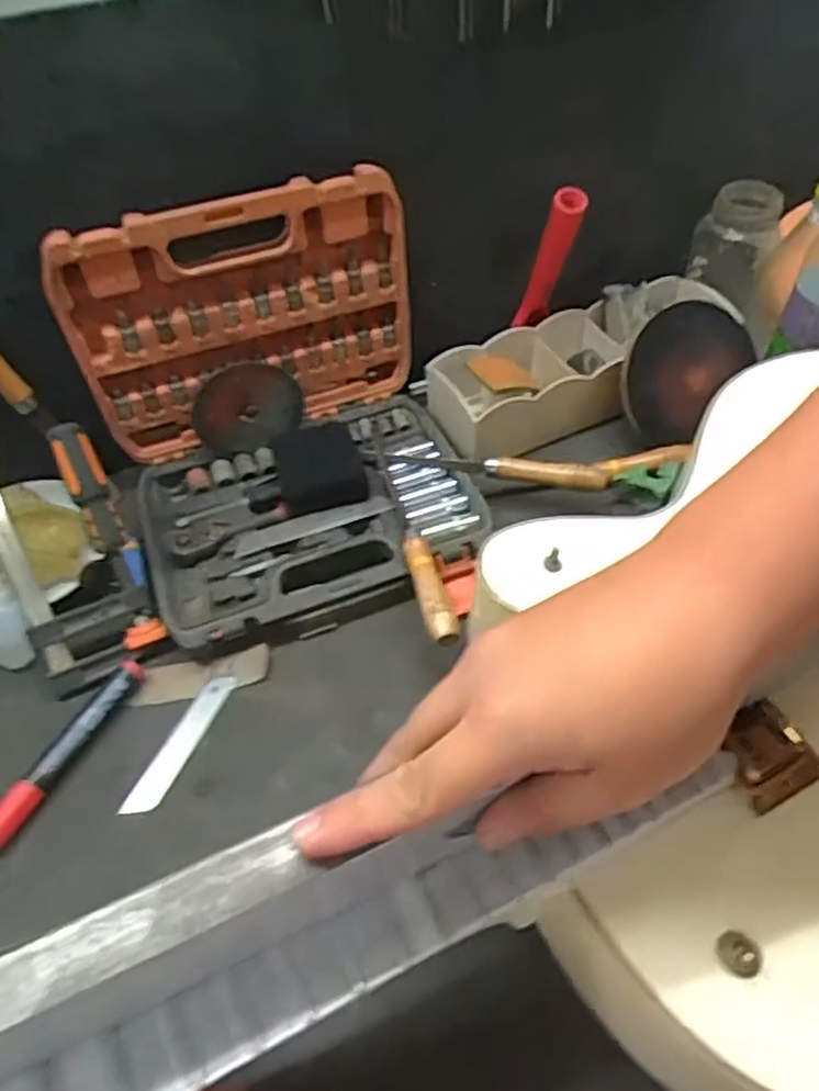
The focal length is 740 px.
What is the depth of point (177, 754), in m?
0.483
